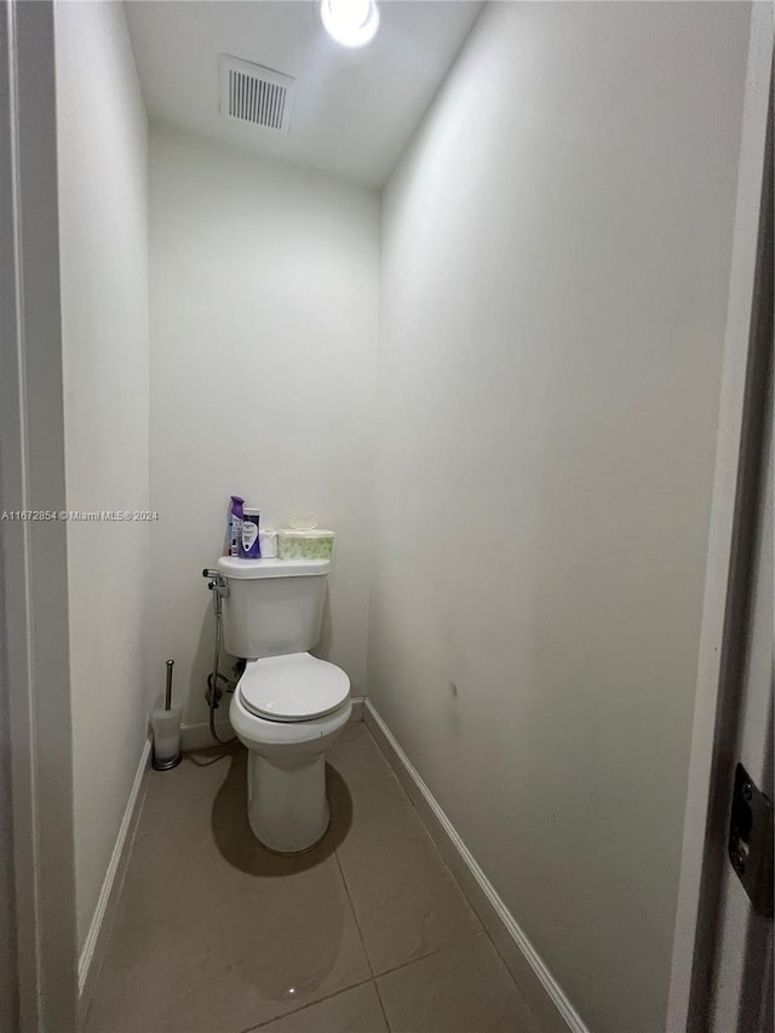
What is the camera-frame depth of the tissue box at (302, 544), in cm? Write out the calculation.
Edge pixels: (277, 543), (334, 543)
Physical size across the line of sight ≈ 23.4 cm
Size in pixels = 334 − 277 = 57 px
Focal length ≈ 400 px
Distance = focal length × physical size / size in pixels = 400 × 23.4 / 57 = 164.2 cm
